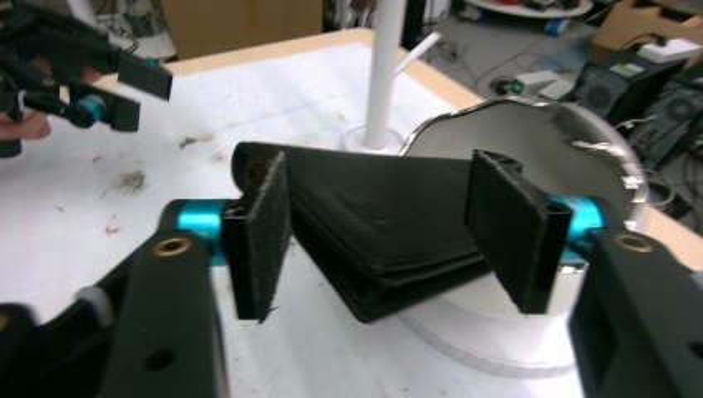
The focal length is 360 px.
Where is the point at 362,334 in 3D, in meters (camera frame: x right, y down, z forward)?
(0.007, 0.084, 0.222)

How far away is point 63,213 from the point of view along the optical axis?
281mm

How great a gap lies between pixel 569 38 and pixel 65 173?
2.768 m

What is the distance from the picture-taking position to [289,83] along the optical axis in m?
0.444

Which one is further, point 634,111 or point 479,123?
point 634,111

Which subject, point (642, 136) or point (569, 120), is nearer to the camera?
point (569, 120)

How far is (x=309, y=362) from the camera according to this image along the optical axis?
0.208 meters

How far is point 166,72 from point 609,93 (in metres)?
1.404

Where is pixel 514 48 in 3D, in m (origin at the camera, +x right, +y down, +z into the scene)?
(0.983, -0.899, 2.155)

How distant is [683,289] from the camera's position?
0.198 ft

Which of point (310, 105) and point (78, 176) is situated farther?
point (310, 105)

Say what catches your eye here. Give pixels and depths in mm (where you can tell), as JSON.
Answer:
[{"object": "folded black cloth", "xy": [373, 224]}, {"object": "white bowl", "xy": [572, 141], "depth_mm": 181}]

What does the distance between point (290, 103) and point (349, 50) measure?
0.166 metres

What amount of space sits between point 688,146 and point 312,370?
175.5 centimetres

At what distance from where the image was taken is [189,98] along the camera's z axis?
40.9 centimetres

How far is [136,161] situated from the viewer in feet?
1.075

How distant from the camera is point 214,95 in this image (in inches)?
16.41

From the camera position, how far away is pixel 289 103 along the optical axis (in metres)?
0.410
